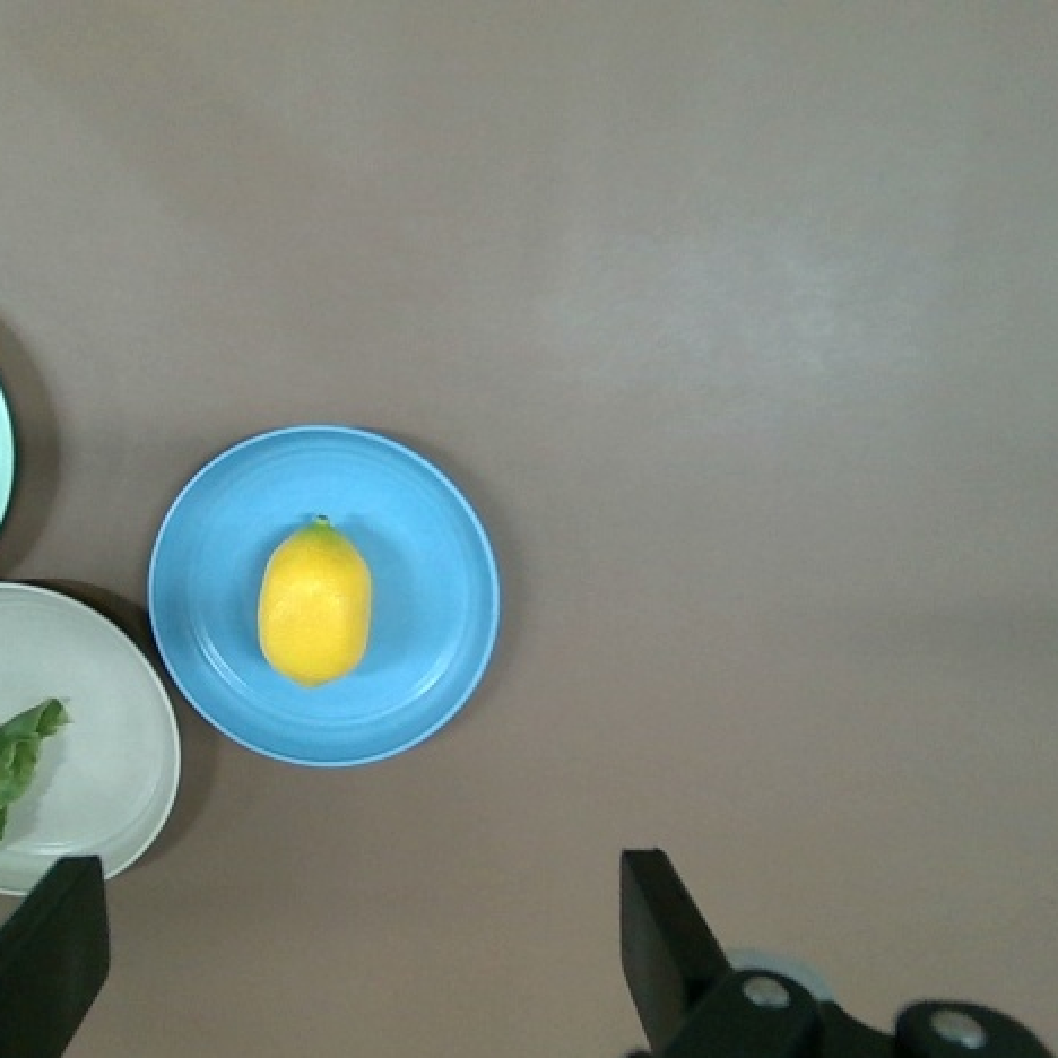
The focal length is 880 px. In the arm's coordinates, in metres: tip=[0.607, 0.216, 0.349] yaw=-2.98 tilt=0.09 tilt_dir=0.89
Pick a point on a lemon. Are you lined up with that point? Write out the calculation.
Lemon: pixel (315, 604)
Spot straight below the gripper: (439, 544)
Offset right in the image ≈ -0.064 m
Offset up in the image ≈ -0.023 m
Image right, in the arm's axes = (cos(yaw), sin(yaw)) = (cos(-2.98), sin(-2.98)) = (-0.987, -0.161)
Image up, in the arm's axes = (-sin(yaw), cos(yaw)) = (0.161, -0.987)
Move = offset right · image right + offset up · image up = -0.064 · (-0.987, -0.161) + (-0.023) · (0.161, -0.987) = (0.059, 0.033) m
Target = tip + move = (0.607, 0.216) + (0.059, 0.033) = (0.666, 0.249) m
Length of the move = √(0.059² + 0.033²) = 0.068 m
Lined up (within 0.02 m)? 0.068 ≥ 0.02, so no
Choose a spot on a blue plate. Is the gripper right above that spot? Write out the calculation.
Blue plate: pixel (410, 521)
Spot straight below the gripper: (439, 544)
Offset right in the image ≈ -0.017 m
Offset up in the image ≈ 0.013 m
Image right, in the arm's axes = (cos(yaw), sin(yaw)) = (cos(-2.98), sin(-2.98)) = (-0.987, -0.161)
Image up, in the arm's axes = (-sin(yaw), cos(yaw)) = (0.161, -0.987)
Move = offset right · image right + offset up · image up = -0.017 · (-0.987, -0.161) + 0.013 · (0.161, -0.987) = (0.019, -0.010) m
Target = tip + move = (0.607, 0.216) + (0.019, -0.010) = (0.626, 0.206) m
Length of the move = √(0.019² + (-0.010)²) = 0.021 m
Lined up (within 0.02 m)? 0.021 ≥ 0.02, so no
